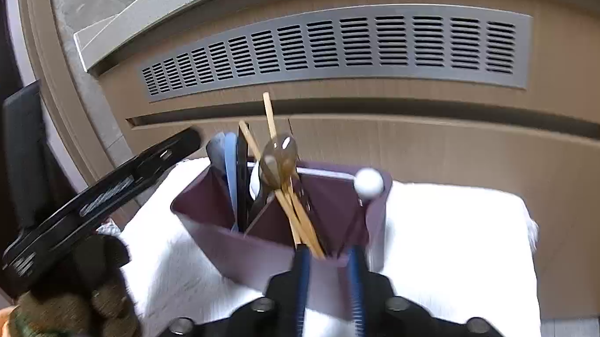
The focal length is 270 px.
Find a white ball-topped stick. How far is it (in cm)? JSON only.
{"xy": [369, 182], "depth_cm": 18.6}
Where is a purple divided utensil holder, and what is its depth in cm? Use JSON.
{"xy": [260, 257], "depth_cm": 18.9}
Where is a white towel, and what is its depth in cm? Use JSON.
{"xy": [462, 257], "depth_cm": 24.4}
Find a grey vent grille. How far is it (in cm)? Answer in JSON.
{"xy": [344, 47], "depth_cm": 25.9}
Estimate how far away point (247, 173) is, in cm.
25.7
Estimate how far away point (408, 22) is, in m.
0.22
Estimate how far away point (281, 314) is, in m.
0.08
